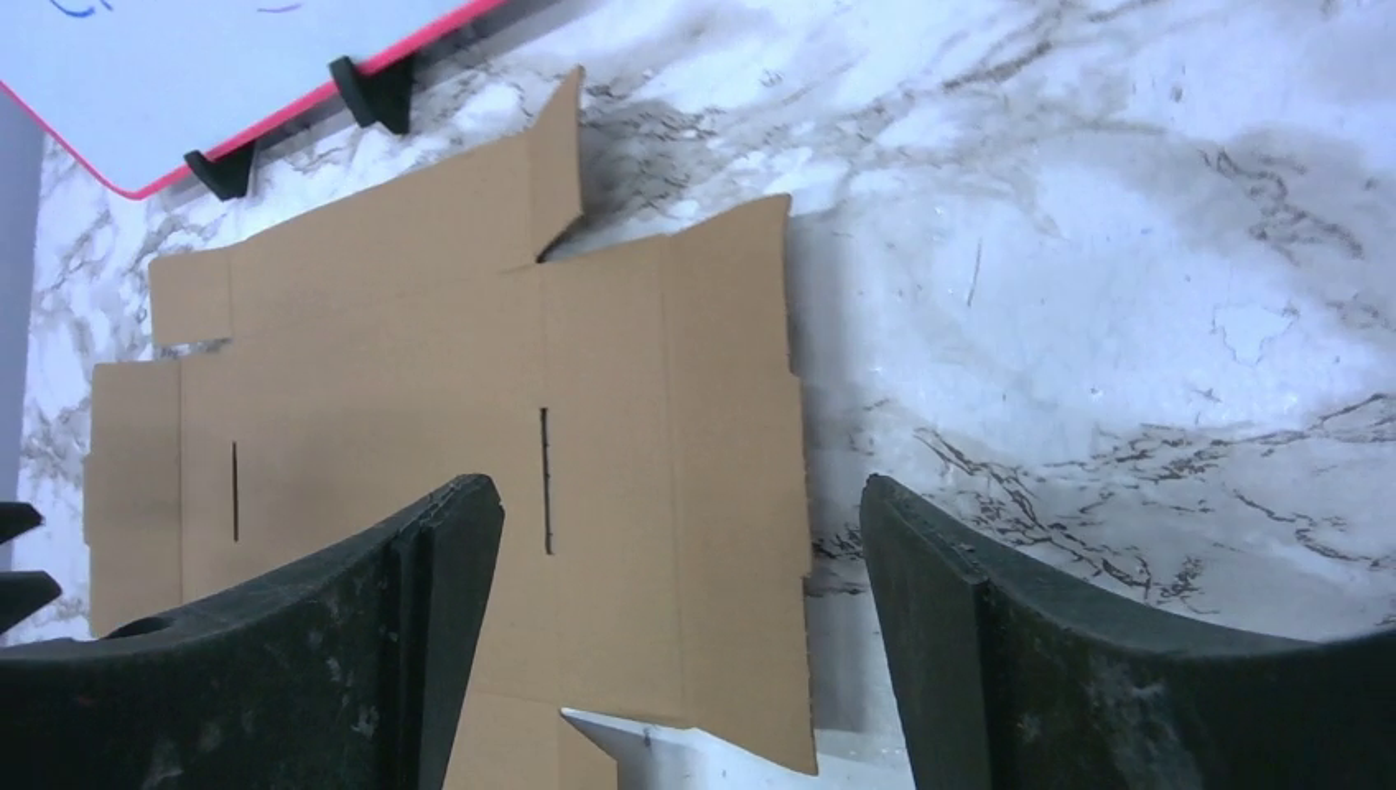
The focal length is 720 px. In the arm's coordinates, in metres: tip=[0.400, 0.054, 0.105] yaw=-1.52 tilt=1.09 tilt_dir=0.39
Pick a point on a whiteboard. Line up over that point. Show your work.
Whiteboard: pixel (152, 81)
Spot straight below the gripper: (846, 486)
Gap right in the image ≈ -0.373 m
Gap up in the image ≈ 0.227 m
Image right, in the arm's axes = (cos(yaw), sin(yaw)) = (cos(-1.52), sin(-1.52)) = (0.051, -0.999)
Image up, in the arm's axes = (-sin(yaw), cos(yaw)) = (0.999, 0.051)
Move = gap right * image right + gap up * image up = -0.373 * (0.051, -0.999) + 0.227 * (0.999, 0.051) = (0.208, 0.384) m
New position = tip + move = (0.400, 0.054) + (0.208, 0.384) = (0.608, 0.438) m
Distance to move = sqrt(0.208^2 + 0.384^2) = 0.437 m
Lined up before the move (within 0.02 m)? 0.437 >= 0.02, so no
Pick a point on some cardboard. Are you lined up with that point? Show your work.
Cardboard: pixel (578, 377)
Spot straight below the gripper: (846, 486)
Gap right in the image ≈ -0.112 m
Gap up in the image ≈ 0.045 m
Image right, in the arm's axes = (cos(yaw), sin(yaw)) = (cos(-1.52), sin(-1.52)) = (0.051, -0.999)
Image up, in the arm's axes = (-sin(yaw), cos(yaw)) = (0.999, 0.051)
Move = gap right * image right + gap up * image up = -0.112 * (0.051, -0.999) + 0.045 * (0.999, 0.051) = (0.039, 0.114) m
New position = tip + move = (0.400, 0.054) + (0.039, 0.114) = (0.439, 0.168) m
Distance to move = sqrt(0.039^2 + 0.114^2) = 0.120 m
Lined up (within 0.02 m)? 0.120 >= 0.02, so no
